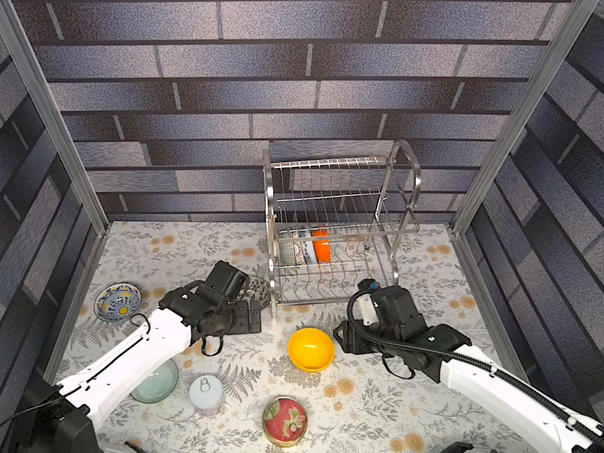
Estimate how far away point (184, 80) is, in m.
0.91
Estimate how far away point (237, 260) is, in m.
1.15
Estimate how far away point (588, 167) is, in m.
0.77
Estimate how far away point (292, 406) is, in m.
0.83
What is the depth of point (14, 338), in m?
0.84
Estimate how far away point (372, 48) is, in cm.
86.5
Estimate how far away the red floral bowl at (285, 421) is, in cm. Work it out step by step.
Physical span ≈ 10.2 cm
Edges: (261, 421), (309, 421)
Span in pixels = 309 - 261 = 48 px
Focal length ≈ 370 px
Depth = focal length × physical span / span in pixels = 370 × 10.2 / 48 = 78.6 cm
